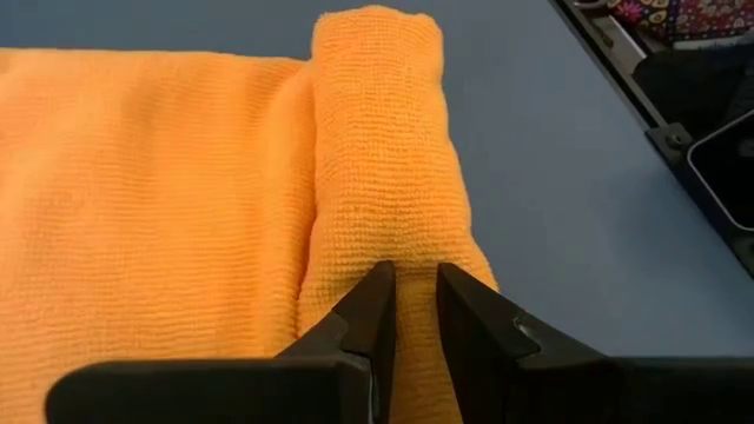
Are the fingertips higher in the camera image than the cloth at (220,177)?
No.
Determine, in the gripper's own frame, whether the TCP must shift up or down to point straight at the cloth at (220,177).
Move up.
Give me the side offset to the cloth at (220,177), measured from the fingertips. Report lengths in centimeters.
Something like 6.8 cm left.
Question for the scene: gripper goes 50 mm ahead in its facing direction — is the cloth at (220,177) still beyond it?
no
